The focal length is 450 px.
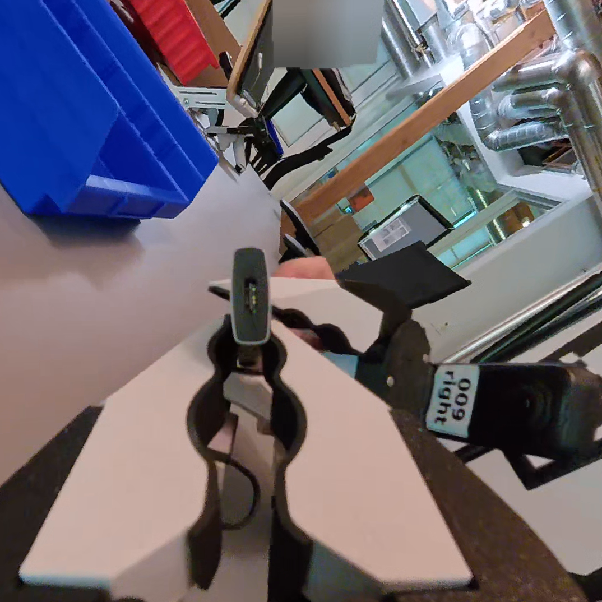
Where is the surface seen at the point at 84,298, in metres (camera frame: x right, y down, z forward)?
(-0.155, 0.001, 0.305)

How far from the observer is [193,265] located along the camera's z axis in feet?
1.787

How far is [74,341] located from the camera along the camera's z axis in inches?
10.51

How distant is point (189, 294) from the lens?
47.7 cm

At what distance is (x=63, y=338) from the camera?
0.259 metres

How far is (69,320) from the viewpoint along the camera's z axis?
0.900ft

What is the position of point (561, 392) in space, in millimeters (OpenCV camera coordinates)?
(114, 44, 214)

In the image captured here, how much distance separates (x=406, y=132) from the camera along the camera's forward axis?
13.138 feet

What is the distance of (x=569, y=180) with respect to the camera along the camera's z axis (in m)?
4.573

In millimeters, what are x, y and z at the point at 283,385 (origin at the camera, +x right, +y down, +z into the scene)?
(-5, 20, 101)

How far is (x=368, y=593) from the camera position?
5.9 cm

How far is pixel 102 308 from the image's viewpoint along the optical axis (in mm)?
318
